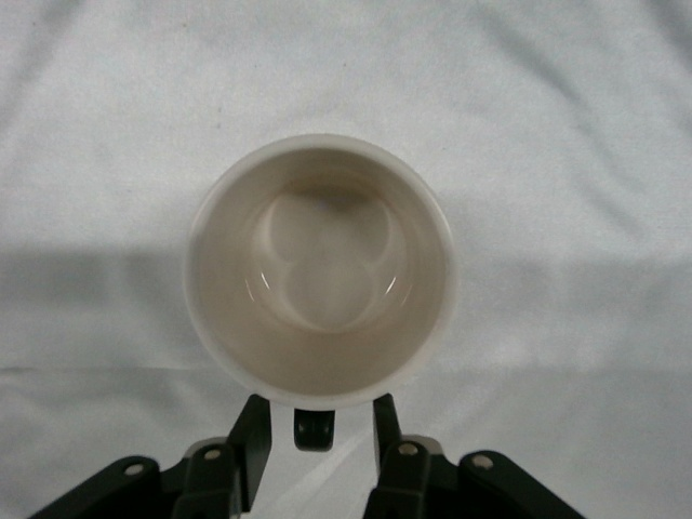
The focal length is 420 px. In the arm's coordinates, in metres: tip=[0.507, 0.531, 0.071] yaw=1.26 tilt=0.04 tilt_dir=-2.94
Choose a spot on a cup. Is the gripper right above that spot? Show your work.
Cup: pixel (320, 267)
Spot straight below the gripper: (321, 410)
Error right in the picture ≈ -0.004 m
Error up in the picture ≈ 0.052 m
Picture right, in the arm's axes = (cos(yaw), sin(yaw)) = (cos(1.26), sin(1.26)) = (0.306, 0.952)
Picture up, in the arm's axes = (-sin(yaw), cos(yaw)) = (-0.952, 0.306)
Move = error right * picture right + error up * picture up = -0.004 * (0.306, 0.952) + 0.052 * (-0.952, 0.306) = (-0.051, 0.012) m
Goal = tip + move = (0.507, 0.531) + (-0.051, 0.012) = (0.456, 0.543) m
Distance to move = sqrt((-0.051)^2 + 0.012^2) = 0.052 m
Lined up (within 0.02 m)? 0.052 >= 0.02, so no
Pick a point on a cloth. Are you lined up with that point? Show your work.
Cloth: pixel (542, 114)
Spot straight below the gripper: (321, 410)
Error right in the picture ≈ 0.115 m
Error up in the picture ≈ 0.132 m
Picture right, in the arm's axes = (cos(yaw), sin(yaw)) = (cos(1.26), sin(1.26)) = (0.306, 0.952)
Picture up, in the arm's axes = (-sin(yaw), cos(yaw)) = (-0.952, 0.306)
Move = error right * picture right + error up * picture up = 0.115 * (0.306, 0.952) + 0.132 * (-0.952, 0.306) = (-0.090, 0.150) m
Goal = tip + move = (0.507, 0.531) + (-0.090, 0.150) = (0.417, 0.681) m
Distance to move = sqrt((-0.090)^2 + 0.150^2) = 0.175 m
Lined up (within 0.02 m)? 0.175 >= 0.02, so no
